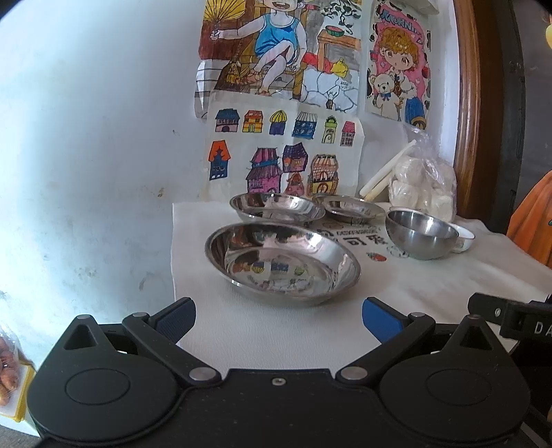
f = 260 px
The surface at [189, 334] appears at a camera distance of 18.7 cm.
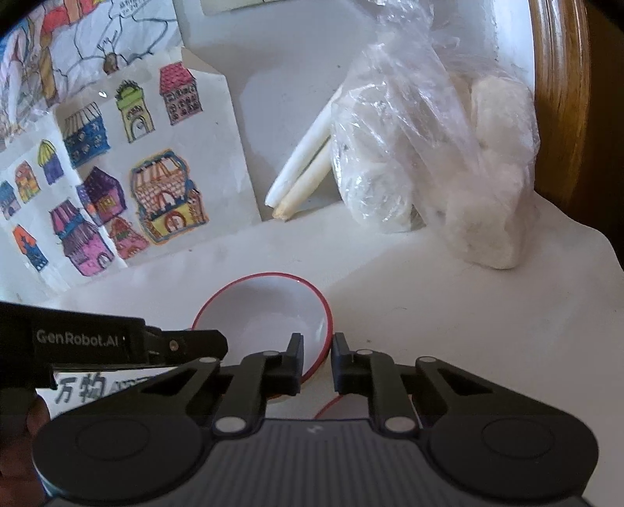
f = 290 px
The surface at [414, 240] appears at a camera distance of 25.3 cm.
